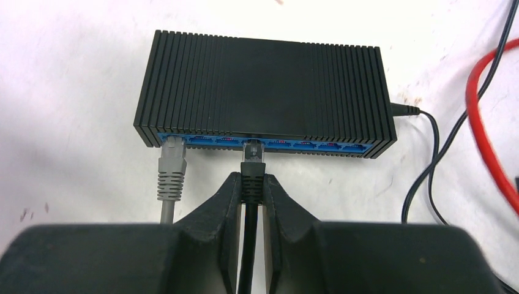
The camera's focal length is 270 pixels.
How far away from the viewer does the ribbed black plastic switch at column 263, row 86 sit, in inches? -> 5.9 in.
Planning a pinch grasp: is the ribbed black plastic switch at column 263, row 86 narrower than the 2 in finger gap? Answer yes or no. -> No.
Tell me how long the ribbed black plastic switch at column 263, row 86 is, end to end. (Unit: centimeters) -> 15.1 cm.
